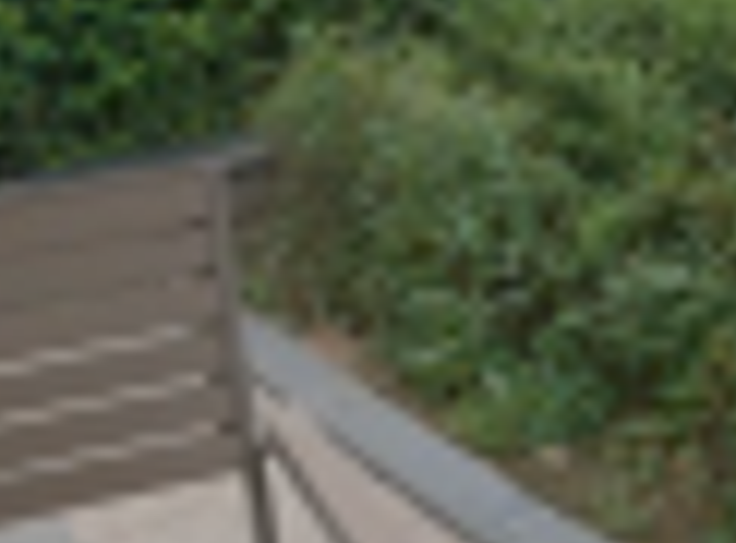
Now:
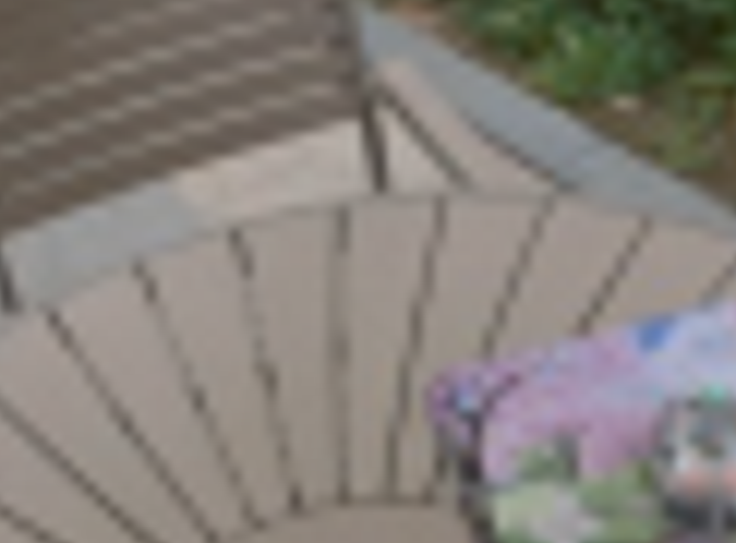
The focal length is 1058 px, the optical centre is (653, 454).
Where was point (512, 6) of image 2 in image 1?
[434, 342]
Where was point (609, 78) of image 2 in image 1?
[536, 427]
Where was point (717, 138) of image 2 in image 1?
[657, 497]
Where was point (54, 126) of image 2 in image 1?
out of view
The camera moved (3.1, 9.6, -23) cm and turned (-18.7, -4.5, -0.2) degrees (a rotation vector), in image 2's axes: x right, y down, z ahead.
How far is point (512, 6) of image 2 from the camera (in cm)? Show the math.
In image 1: (434, 342)
Lens distortion: too large to triangulate
Estimated depth ≈ 242.5 cm
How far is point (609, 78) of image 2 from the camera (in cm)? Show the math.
In image 1: (536, 427)
Lens distortion: too large to triangulate
Estimated depth ≈ 231.6 cm
